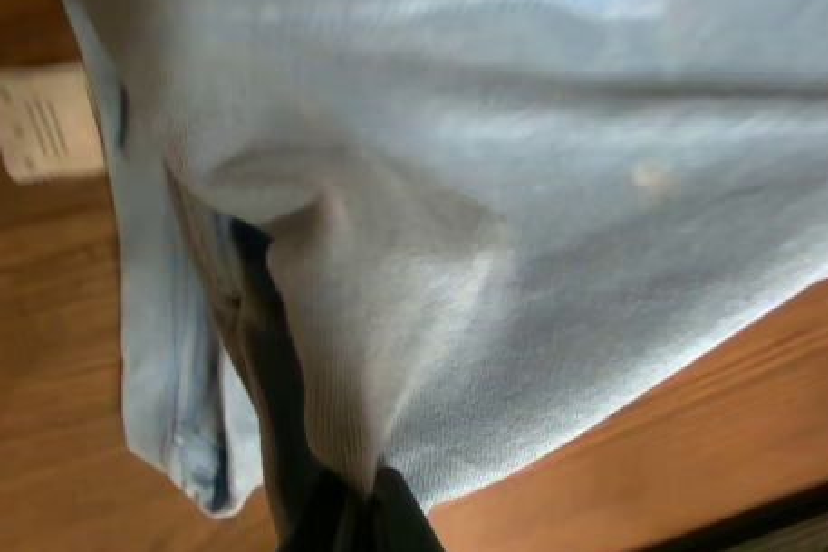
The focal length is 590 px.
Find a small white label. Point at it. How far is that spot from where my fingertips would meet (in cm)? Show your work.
Where the fingertips would meet: pixel (359, 490), depth ~ 9.5 cm
Small white label: pixel (33, 98), depth ~ 13.6 cm
Forward = object depth - fingertip depth = 13.6 - 9.5 = 4.1 cm
Right of the fingertips ~ -7.6 cm
Down from the fingertips ~ -7.6 cm
Distance = sqrt(forward**2 + right**2 + down**2) = sqrt(4.1**2 + (-7.6)**2 + (-7.6)**2) = 11.5 cm
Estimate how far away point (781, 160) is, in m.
0.212
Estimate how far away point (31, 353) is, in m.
0.179
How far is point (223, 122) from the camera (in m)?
0.145
